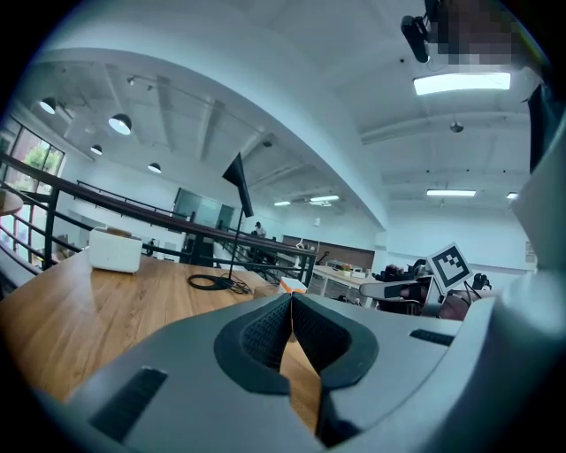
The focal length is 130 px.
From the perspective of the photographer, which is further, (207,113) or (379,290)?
(207,113)

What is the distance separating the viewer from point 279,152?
379.5cm

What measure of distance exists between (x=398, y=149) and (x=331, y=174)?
212.6 centimetres

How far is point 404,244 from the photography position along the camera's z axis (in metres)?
3.421

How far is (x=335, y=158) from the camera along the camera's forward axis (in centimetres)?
180.4

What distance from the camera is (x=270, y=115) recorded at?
1087 millimetres

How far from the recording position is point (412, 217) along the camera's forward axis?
11.076 feet

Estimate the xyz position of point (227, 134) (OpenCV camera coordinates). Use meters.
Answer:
(-1.874, -2.906, 3.534)

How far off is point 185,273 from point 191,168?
6452 mm

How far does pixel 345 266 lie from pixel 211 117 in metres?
4.823

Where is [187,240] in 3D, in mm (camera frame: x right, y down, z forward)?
(-4163, 552, 4864)

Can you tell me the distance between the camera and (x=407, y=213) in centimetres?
351.9

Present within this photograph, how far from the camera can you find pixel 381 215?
10.881 feet

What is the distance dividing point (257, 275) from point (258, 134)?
12.438ft

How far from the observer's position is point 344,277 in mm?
1767

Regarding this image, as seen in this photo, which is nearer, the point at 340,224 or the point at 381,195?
the point at 381,195

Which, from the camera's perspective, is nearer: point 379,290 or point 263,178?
point 379,290

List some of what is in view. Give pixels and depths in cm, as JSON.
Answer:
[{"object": "tissue pack", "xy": [291, 286], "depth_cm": 40.0}]
